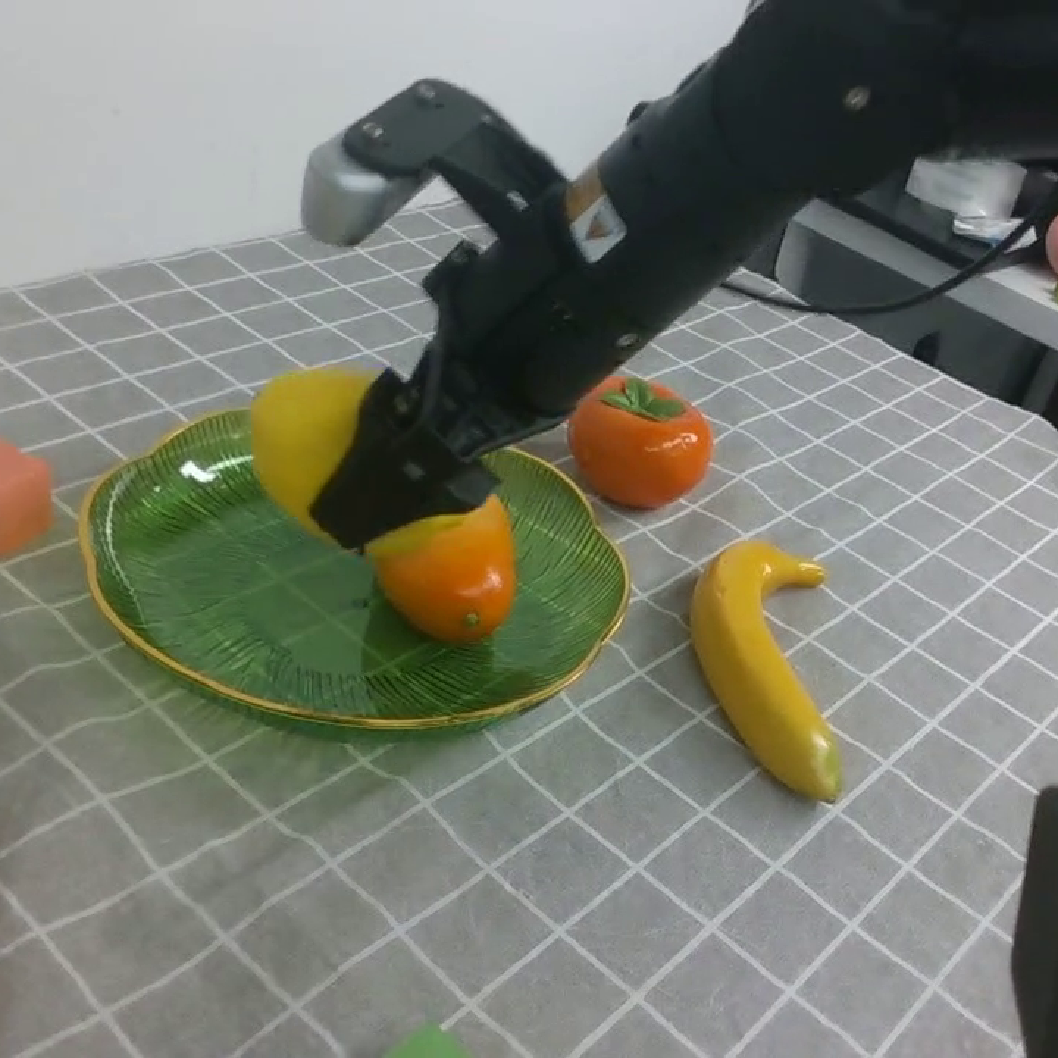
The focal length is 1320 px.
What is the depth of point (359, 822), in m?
0.549
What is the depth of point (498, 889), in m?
0.539
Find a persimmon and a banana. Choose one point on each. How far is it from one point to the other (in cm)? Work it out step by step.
Persimmon: pixel (450, 578), depth ≈ 58.7 cm
Banana: pixel (757, 688), depth ≈ 61.6 cm
Gap in the image plane ≈ 14.8 cm
Depth gap = 61.6 − 58.7 = 2.9 cm
Straight-line distance = √(gap in the image plane² + depth gap²) = √(14.8² + 2.9²) = 15.1 cm
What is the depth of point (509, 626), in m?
0.638
